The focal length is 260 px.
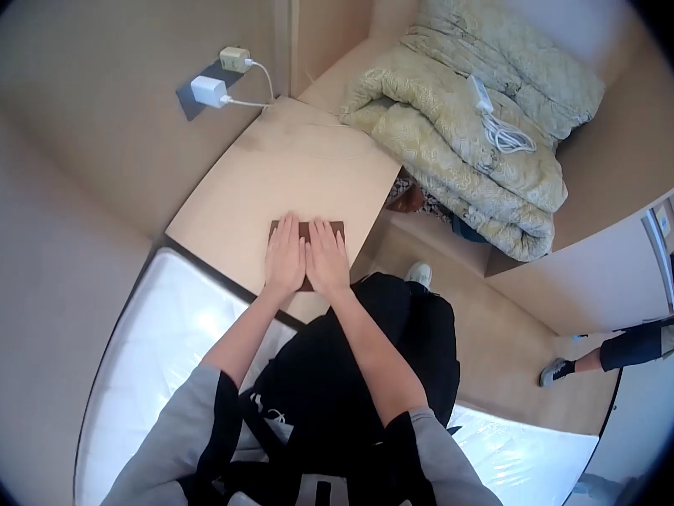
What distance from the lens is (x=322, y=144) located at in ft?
1.933

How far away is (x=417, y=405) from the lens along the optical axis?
0.279 metres

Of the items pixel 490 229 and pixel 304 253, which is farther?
pixel 490 229

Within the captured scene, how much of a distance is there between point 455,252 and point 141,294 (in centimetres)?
113.4

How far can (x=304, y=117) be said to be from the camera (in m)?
0.623

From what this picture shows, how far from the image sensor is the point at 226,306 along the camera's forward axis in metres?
0.481

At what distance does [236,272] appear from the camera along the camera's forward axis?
0.502 metres

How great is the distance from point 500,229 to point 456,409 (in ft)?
1.596

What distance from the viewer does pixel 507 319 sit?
1.026 meters

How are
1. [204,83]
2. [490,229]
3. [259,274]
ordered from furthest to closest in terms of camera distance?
[490,229] → [259,274] → [204,83]

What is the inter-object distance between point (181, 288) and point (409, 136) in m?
0.591

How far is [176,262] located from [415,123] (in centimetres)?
61.9

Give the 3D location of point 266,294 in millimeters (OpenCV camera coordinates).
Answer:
(-121, 72, 435)

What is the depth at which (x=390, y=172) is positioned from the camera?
0.605 meters

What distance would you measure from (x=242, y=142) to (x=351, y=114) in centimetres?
28.9

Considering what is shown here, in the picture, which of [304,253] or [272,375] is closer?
[272,375]

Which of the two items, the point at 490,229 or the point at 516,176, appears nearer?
the point at 516,176

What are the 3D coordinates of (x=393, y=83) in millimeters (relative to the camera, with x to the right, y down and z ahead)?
(133, -378, 482)

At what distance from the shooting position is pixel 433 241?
3.482 feet

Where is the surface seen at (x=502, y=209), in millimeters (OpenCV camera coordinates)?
(433, -111, 568)

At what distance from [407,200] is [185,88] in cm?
75.3

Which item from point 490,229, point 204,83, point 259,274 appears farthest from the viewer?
point 490,229

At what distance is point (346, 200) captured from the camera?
0.555 metres
